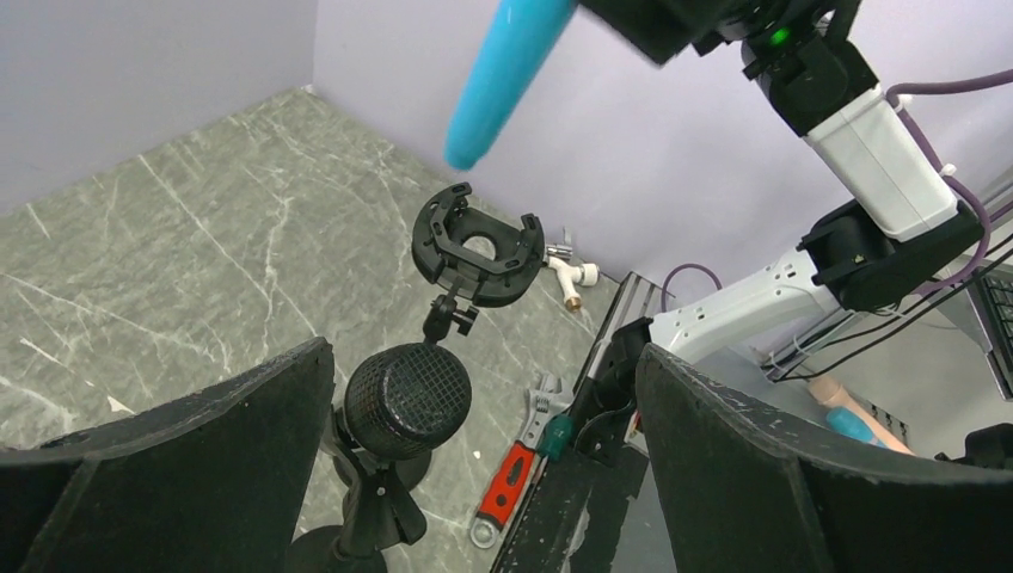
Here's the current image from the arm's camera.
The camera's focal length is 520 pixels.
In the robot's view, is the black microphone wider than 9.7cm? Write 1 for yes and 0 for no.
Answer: 0
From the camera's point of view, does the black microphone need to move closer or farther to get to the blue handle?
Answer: farther
